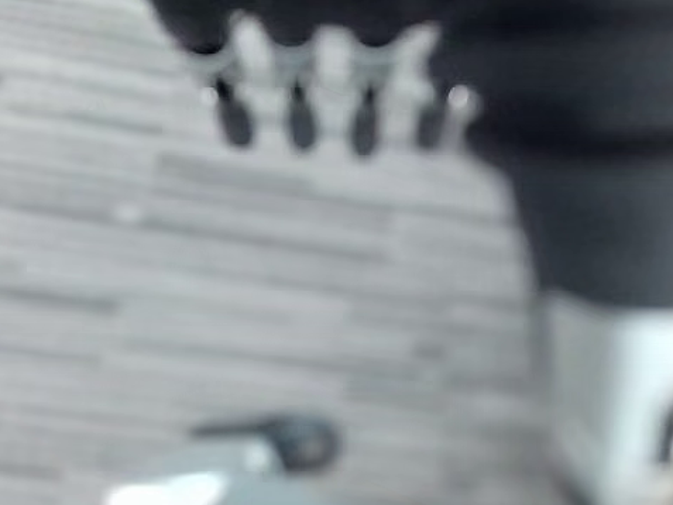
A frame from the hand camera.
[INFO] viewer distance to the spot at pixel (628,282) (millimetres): 80
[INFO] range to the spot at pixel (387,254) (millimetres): 566
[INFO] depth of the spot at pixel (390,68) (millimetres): 122
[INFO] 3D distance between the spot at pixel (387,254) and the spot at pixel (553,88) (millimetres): 481
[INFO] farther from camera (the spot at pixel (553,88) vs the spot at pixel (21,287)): spot at pixel (21,287)
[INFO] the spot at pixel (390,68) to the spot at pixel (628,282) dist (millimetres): 79
